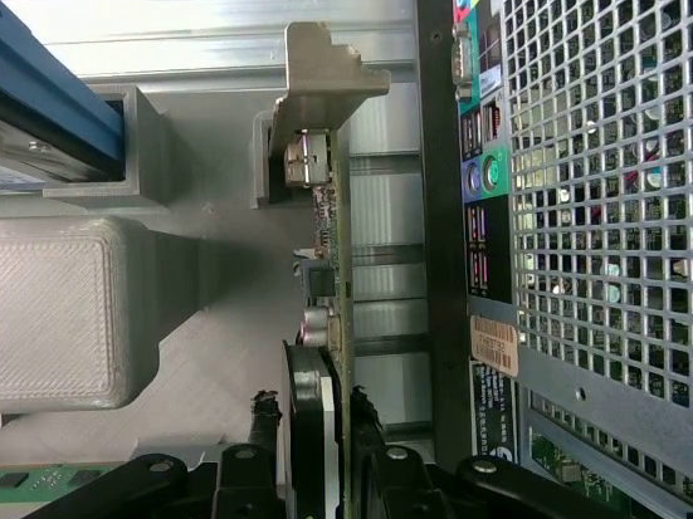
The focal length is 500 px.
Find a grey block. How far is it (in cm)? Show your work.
Pixel: (39, 312)
Opposite edges: (68, 216), (78, 410)
Size in pixels = √((78 - 68)² + (410 - 216)²) = 194 px
Actual size ≈ 2.8 cm
Depth = focal length · actual size / size in pixels = 500 · 2.8 / 194 = 7.2 cm
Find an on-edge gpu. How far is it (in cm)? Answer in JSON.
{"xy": [333, 324], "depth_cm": 13.8}
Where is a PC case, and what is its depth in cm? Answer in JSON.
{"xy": [492, 210], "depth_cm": 17.6}
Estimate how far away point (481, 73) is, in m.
0.18
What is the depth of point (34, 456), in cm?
21.0
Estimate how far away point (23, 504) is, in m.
0.18
